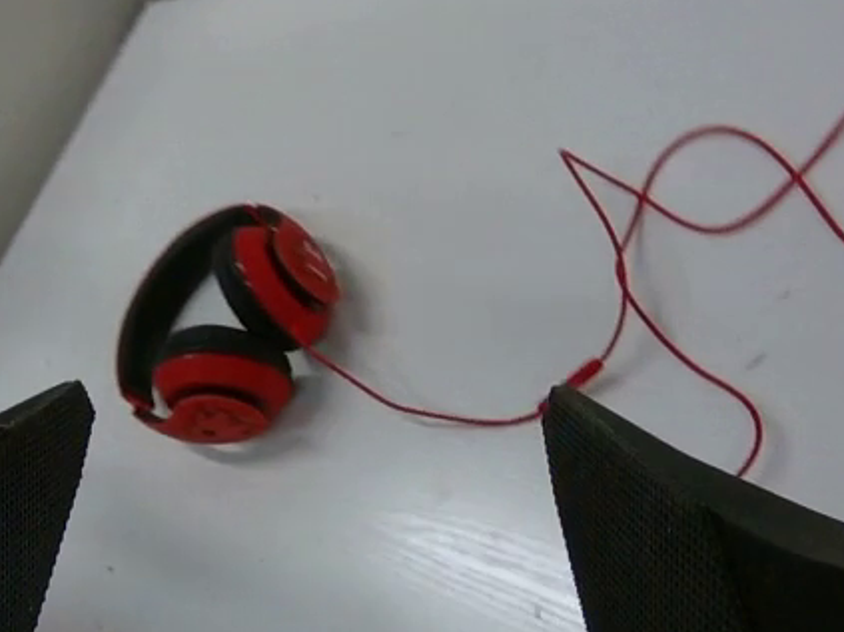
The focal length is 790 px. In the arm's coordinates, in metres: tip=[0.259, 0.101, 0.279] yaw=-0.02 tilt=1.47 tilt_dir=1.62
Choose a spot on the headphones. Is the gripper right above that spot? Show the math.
Headphones: pixel (224, 327)
Going straight down, the gripper lands at: (674, 628)
Gap right in the image ≈ -0.210 m
Gap up in the image ≈ 0.182 m
Image right, in the arm's axes = (cos(yaw), sin(yaw)) = (cos(-0.02), sin(-0.02)) = (1.000, -0.020)
Image up, in the arm's axes = (-sin(yaw), cos(yaw)) = (0.020, 1.000)
Move = gap right * image right + gap up * image up = -0.210 * (1.000, -0.020) + 0.182 * (0.020, 1.000) = (-0.206, 0.186) m
New position = tip + move = (0.259, 0.101) + (-0.206, 0.186) = (0.053, 0.287) m
Length of the move = sqrt((-0.206)^2 + 0.186^2) = 0.278 m
Lined up (within 0.02 m)? 0.278 >= 0.02, so no
